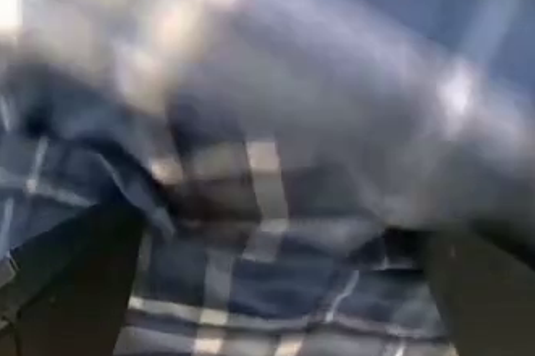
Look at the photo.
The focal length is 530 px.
**how far from the plaid shirt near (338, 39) are the gripper tips right now
a: 0.094 meters b: 0.048 meters**
b

